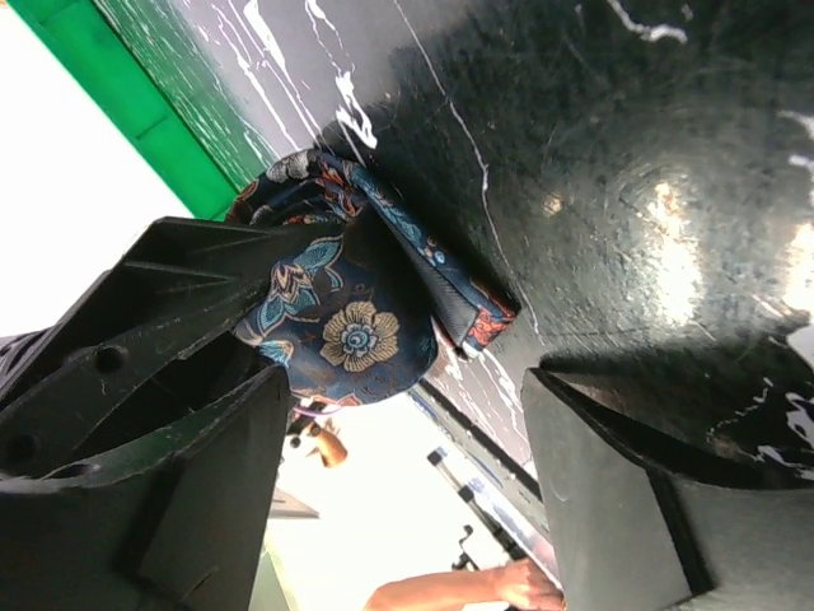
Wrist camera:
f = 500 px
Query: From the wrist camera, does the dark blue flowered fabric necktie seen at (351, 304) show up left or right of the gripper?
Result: The dark blue flowered fabric necktie seen at (351, 304)? left.
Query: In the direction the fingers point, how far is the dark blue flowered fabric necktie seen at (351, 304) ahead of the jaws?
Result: The dark blue flowered fabric necktie seen at (351, 304): 1.6 centimetres.
